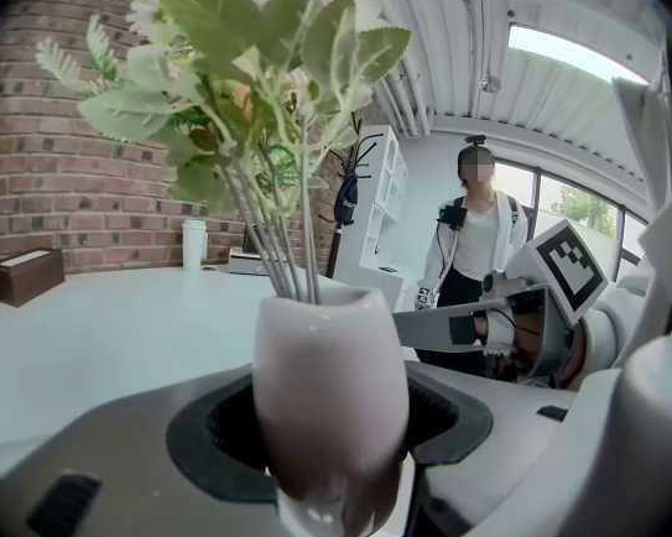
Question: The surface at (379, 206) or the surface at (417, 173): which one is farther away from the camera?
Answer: surface at (417, 173)

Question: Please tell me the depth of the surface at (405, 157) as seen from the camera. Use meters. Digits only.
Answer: 2.3

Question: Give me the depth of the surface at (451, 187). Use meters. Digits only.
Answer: 2.1

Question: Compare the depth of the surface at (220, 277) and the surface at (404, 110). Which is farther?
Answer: surface at (404, 110)

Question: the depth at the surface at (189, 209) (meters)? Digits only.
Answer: 0.6

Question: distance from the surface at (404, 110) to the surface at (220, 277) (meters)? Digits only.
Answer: 2.4

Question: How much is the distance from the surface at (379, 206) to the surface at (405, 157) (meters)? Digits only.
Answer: 1.4

